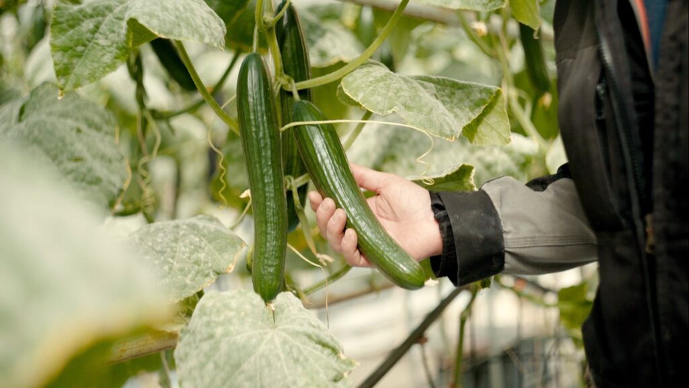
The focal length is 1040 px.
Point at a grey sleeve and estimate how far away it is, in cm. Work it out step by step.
Location: (541, 226)
Edges: (487, 182), (587, 262)
Apparent size = √((587 - 487)² + (262 - 182)²) = 128 px
Actual size ≈ 15.6 cm
Depth = focal length × actual size / apparent size = 1040 × 15.6 / 128 = 126.8 cm
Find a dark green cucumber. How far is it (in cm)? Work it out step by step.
Location: (264, 174)
Edges: (254, 52), (272, 299)
Apparent size = √((272 - 254)² + (299 - 52)²) = 248 px
Actual size ≈ 26.3 cm
Depth = focal length × actual size / apparent size = 1040 × 26.3 / 248 = 110.3 cm
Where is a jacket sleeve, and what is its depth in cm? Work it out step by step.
Location: (512, 229)
Edges: (443, 236), (587, 222)
Apparent size = √((587 - 443)² + (236 - 222)²) = 145 px
Actual size ≈ 17.6 cm
Depth = focal length × actual size / apparent size = 1040 × 17.6 / 145 = 126.2 cm
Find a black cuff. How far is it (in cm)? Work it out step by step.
Location: (467, 237)
Edges: (461, 192), (474, 281)
Apparent size = √((474 - 461)² + (281 - 192)²) = 90 px
Actual size ≈ 10.8 cm
Depth = focal length × actual size / apparent size = 1040 × 10.8 / 90 = 124.8 cm
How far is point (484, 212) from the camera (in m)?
1.254
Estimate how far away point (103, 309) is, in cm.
62.3
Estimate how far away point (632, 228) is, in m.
1.036
